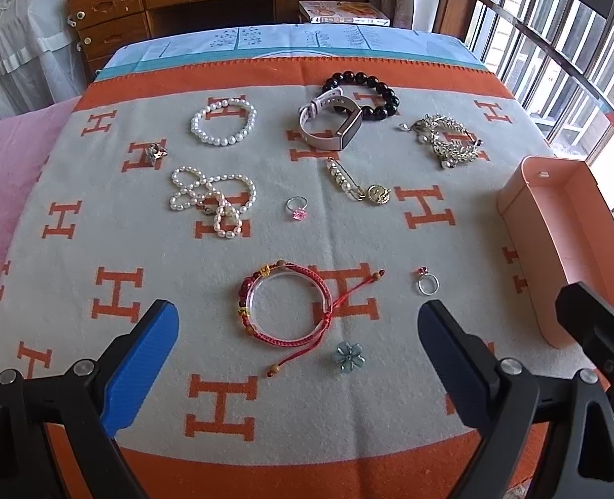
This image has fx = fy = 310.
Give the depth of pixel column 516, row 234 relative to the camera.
9.3 in.

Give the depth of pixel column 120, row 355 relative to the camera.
2.9 in.

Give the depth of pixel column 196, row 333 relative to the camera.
8.0 in.

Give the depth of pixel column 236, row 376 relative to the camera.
7.5 in.

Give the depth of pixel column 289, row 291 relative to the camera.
8.7 in.

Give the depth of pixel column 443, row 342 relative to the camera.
3.6 in.

